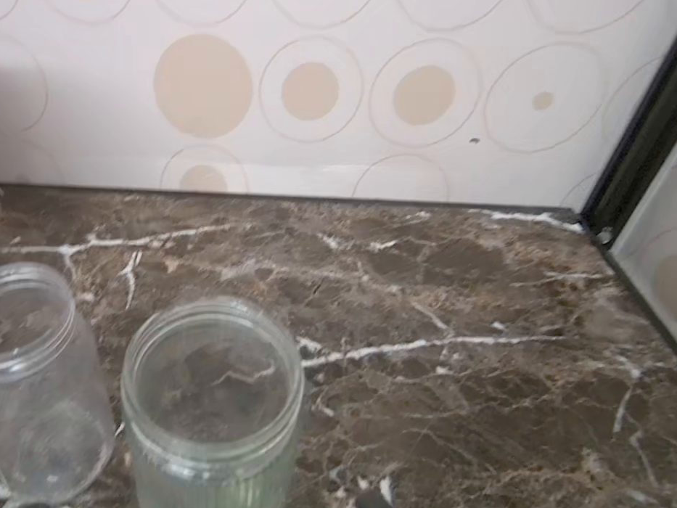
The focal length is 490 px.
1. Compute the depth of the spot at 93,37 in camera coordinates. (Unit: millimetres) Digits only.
443
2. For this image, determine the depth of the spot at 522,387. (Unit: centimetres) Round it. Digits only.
40
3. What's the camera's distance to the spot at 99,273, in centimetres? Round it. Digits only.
40
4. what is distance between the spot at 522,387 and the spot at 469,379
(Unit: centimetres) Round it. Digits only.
4
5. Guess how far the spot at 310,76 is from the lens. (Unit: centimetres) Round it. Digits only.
50
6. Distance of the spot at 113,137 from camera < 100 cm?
Yes
